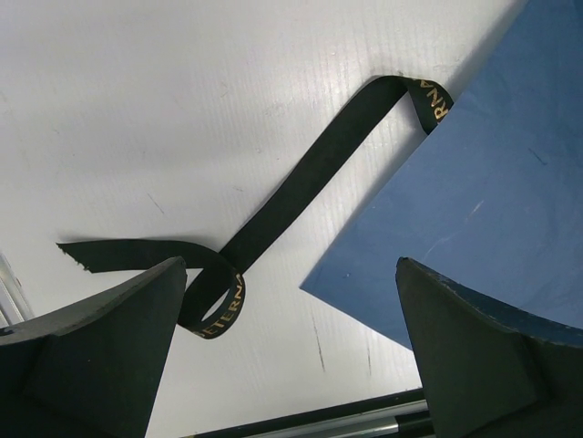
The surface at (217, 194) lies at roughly 24 centimeters from the camera.
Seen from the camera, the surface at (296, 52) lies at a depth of 22 centimeters.
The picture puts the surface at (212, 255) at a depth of 25 centimeters.
